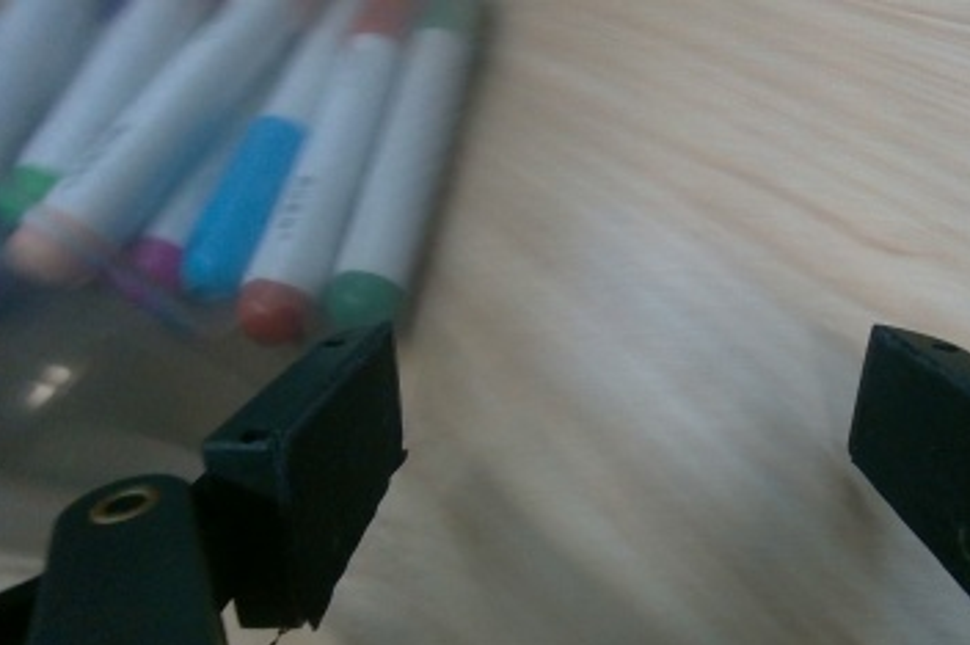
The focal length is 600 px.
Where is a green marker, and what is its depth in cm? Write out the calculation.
Pixel: (395, 205)
Edge pixels: (374, 153), (440, 174)
Apparent span = √((440 - 374)² + (174 - 153)²) = 69 px
True span ≈ 1.7 cm
Distance = focal length × true span / apparent span = 600 × 1.7 / 69 = 14.8 cm
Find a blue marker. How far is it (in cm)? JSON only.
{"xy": [230, 227], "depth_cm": 14.0}
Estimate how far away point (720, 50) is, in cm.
17.1
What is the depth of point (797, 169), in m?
0.144
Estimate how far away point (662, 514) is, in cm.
10.8
